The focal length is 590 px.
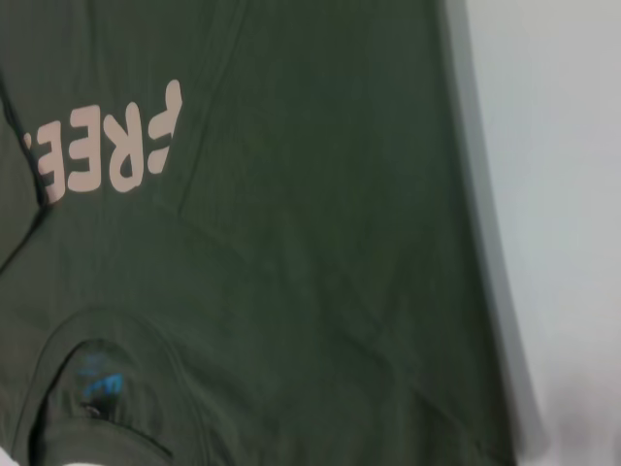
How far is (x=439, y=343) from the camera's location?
22.4cm

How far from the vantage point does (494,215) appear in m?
0.214

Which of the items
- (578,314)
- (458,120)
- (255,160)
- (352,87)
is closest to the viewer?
(578,314)

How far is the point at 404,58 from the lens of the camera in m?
0.239

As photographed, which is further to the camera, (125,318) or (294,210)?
(125,318)

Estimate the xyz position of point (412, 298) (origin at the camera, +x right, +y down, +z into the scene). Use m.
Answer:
(0.038, 0.025, 0.231)

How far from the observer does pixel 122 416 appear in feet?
1.109

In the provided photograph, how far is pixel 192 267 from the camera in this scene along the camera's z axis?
0.309m

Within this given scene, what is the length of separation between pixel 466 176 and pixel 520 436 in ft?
0.310

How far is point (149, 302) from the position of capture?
0.327 m

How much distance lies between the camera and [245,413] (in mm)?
281

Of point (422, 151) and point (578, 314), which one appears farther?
point (422, 151)

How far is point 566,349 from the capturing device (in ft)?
0.650

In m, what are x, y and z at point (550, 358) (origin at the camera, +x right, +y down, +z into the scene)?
(0.079, 0.042, 0.201)

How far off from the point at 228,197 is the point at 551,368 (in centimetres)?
16.8

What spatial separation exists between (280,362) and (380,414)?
0.054m

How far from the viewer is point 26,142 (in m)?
0.413

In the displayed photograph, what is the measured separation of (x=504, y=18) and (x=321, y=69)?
8.1 centimetres

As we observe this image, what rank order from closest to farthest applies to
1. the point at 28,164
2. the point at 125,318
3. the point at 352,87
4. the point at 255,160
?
the point at 352,87
the point at 255,160
the point at 125,318
the point at 28,164

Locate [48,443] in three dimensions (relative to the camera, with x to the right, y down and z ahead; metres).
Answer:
(-0.173, 0.134, 0.382)

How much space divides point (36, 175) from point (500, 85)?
0.319m

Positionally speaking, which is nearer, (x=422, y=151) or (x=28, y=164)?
(x=422, y=151)

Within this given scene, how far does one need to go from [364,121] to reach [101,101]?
193mm
